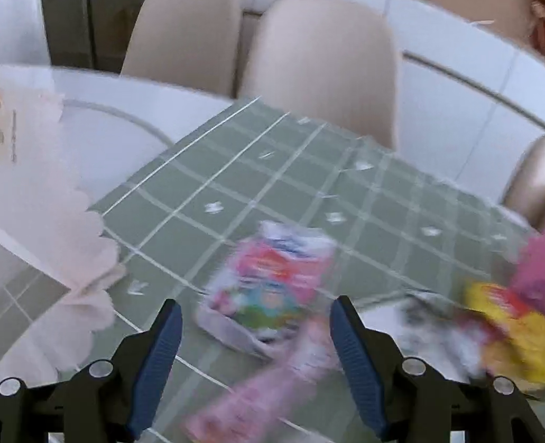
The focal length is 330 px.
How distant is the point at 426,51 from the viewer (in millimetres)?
790

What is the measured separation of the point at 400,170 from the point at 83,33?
5.098 ft

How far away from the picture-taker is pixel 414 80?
863 millimetres

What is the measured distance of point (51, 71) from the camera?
0.467 m

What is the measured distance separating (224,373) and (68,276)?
127 mm

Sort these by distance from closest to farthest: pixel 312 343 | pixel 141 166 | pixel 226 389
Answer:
pixel 226 389, pixel 312 343, pixel 141 166

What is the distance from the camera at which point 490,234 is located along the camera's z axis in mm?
309

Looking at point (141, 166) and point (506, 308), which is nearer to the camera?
point (506, 308)

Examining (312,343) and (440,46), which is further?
(440,46)

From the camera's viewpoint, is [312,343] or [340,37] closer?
[312,343]

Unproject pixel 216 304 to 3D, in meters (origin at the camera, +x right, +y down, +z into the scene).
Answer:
(-0.038, 0.056, 0.214)

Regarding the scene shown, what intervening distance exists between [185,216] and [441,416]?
241 millimetres

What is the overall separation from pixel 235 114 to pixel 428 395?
37.9cm

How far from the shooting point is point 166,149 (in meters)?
0.319

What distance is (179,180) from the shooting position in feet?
0.955

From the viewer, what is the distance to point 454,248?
28.7 centimetres

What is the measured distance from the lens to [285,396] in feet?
0.583

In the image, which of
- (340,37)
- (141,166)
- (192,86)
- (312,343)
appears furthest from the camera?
(192,86)

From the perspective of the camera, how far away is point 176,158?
1.024 ft

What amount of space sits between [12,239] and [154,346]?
151mm

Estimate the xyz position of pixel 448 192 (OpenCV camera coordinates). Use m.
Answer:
(0.212, -0.036, 0.350)

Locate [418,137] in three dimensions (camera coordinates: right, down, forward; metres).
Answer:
(0.484, -0.277, 0.976)

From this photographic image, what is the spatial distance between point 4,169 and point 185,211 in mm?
164
